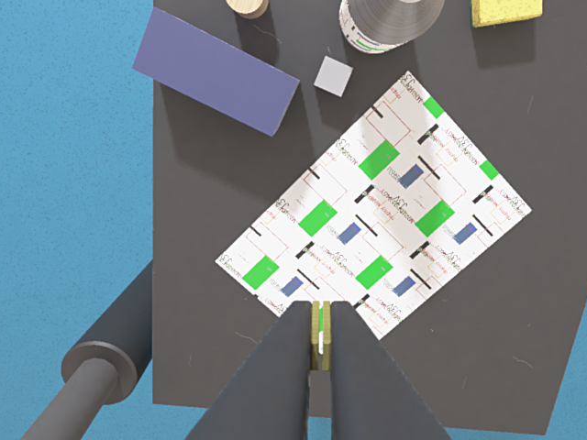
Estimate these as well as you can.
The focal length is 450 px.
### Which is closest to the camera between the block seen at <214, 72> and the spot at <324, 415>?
The nearer one is the block seen at <214, 72>.

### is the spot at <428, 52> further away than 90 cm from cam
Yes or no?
no

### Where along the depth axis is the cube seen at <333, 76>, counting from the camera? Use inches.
About 17.2 in.

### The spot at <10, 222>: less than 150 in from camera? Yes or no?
yes

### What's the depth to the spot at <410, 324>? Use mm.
Its depth is about 542 mm.

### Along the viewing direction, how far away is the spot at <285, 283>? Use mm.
Depth: 533 mm.

